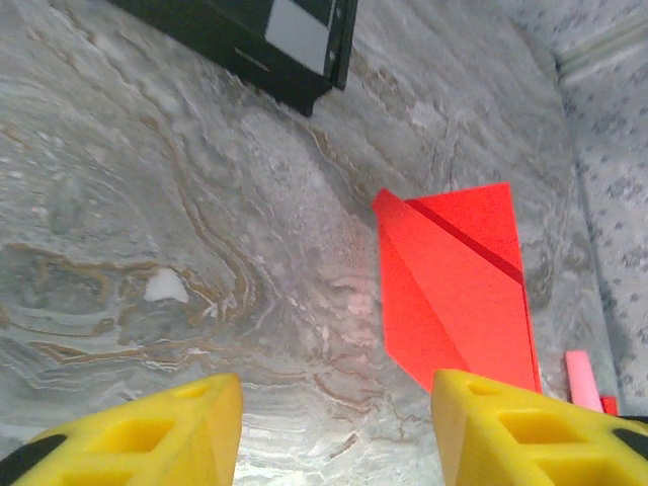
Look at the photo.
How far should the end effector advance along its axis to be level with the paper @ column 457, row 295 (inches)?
5.3 in

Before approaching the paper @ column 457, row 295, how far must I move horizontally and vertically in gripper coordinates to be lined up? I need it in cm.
right 7.4 cm, then down 5.9 cm

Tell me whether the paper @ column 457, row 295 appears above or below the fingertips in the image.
above

